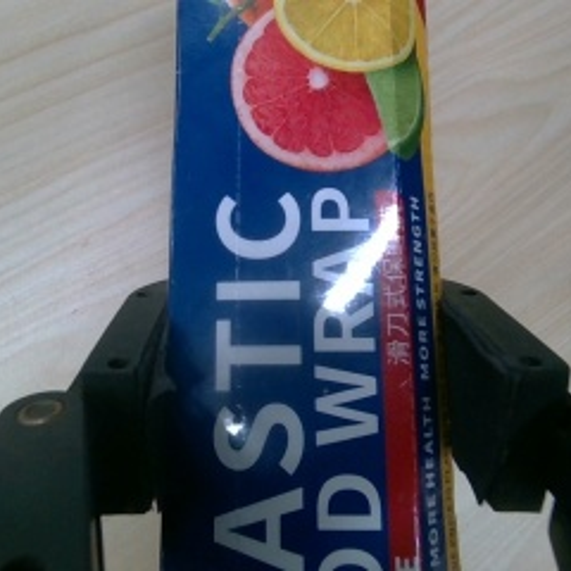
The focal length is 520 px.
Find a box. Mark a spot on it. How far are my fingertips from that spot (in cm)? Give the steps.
Where the fingertips would meet: pixel (296, 320), depth ≈ 11.4 cm
Box: pixel (310, 481), depth ≈ 7.1 cm
Forward = object depth - fingertip depth = 7.1 - 11.4 = -4.3 cm
Right of the fingertips ≈ -0.2 cm
Down from the fingertips ≈ 2.0 cm
Total distance = sqrt(forward^2 + right^2 + down^2) = sqrt((-4.3)^2 + (-0.2)^2 + 2.0^2) = 4.7 cm
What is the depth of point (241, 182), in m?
0.08
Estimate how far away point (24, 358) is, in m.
0.20
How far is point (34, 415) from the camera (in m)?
0.07
